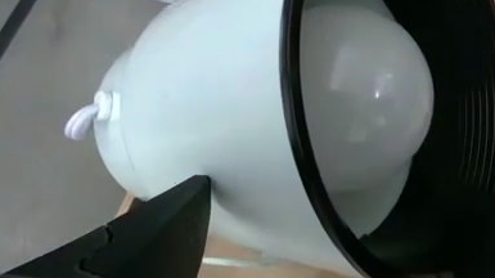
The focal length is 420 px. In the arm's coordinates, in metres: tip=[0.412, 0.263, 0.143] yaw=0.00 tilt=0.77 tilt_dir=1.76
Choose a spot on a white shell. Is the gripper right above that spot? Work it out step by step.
White shell: at (215, 164)
Going straight down, the gripper lands at: (321, 193)
Offset right in the picture ≈ -0.026 m
Offset up in the picture ≈ 0.006 m
Picture right, in the arm's axes = (cos(yaw), sin(yaw)) = (cos(0.00), sin(0.00)) = (1.000, 0.000)
Picture up, in the arm's axes = (-sin(yaw), cos(yaw)) = (0.000, 1.000)
Move = offset right × picture right + offset up × picture up = -0.026 × (1.000, 0.000) + 0.006 × (0.000, 1.000) = (-0.026, 0.006) m
Goal = tip + move = (0.412, 0.263) + (-0.026, 0.006) = (0.386, 0.269) m
Length of the move = √((-0.026)² + 0.006²) = 0.027 m
Lined up (within 0.02 m)? 0.027 ≥ 0.02, so no
